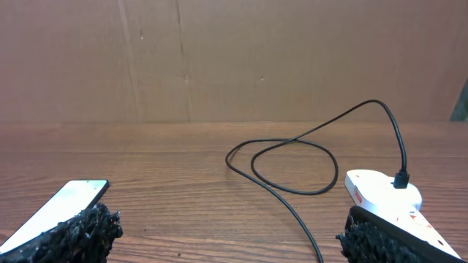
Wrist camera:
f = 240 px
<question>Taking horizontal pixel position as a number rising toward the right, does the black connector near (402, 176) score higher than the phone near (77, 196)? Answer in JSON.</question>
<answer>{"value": "yes"}</answer>
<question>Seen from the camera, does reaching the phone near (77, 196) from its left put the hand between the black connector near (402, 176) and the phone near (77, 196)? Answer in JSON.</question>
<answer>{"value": "no"}</answer>
